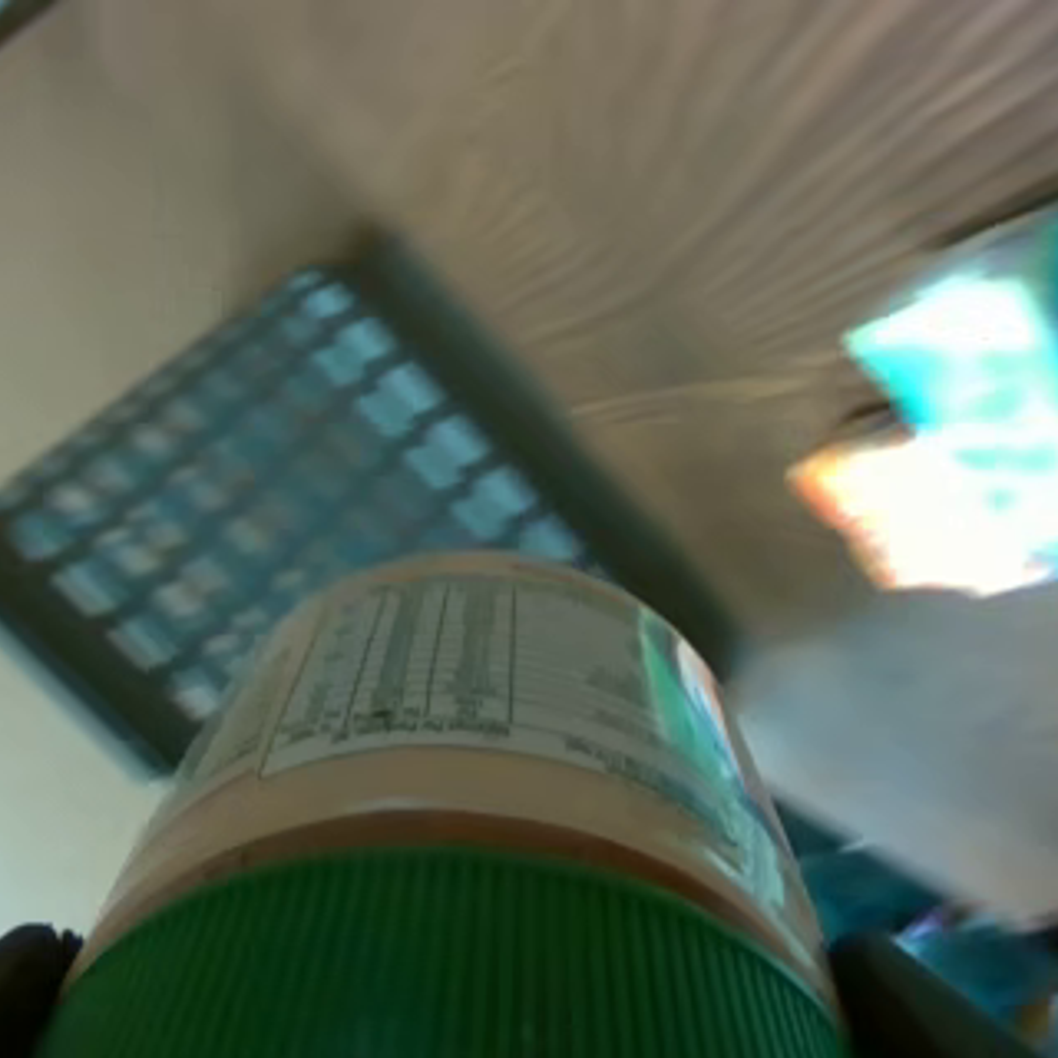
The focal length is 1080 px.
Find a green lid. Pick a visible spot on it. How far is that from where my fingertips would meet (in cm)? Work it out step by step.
Where the fingertips would meet: at (454, 985), depth ~ 9.5 cm
Green lid: at (395, 1013), depth ~ 6.4 cm
Forward = object depth - fingertip depth = 6.4 - 9.5 = -3.1 cm
Right of the fingertips ~ -0.3 cm
Down from the fingertips ~ -1.0 cm
Distance = sqrt(forward**2 + right**2 + down**2) = sqrt((-3.1)**2 + (-0.3)**2 + (-1.0)**2) = 3.3 cm
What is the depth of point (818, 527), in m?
0.417
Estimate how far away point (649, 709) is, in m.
0.098
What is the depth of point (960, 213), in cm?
23.4
